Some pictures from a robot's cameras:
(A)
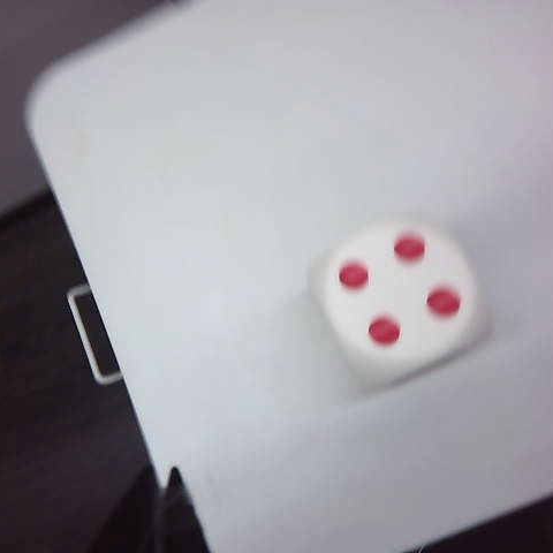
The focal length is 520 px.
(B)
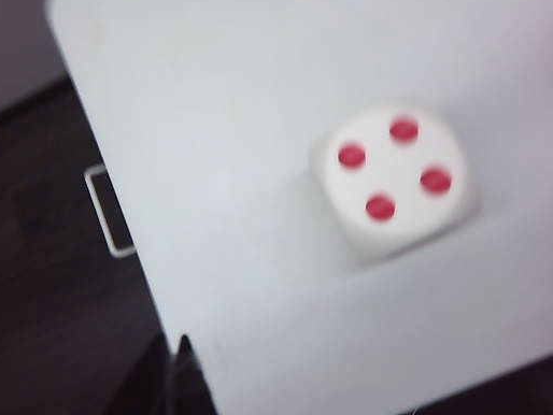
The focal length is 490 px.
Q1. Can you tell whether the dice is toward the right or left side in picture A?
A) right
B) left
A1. A)

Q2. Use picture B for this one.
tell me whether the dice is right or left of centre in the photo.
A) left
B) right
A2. B)

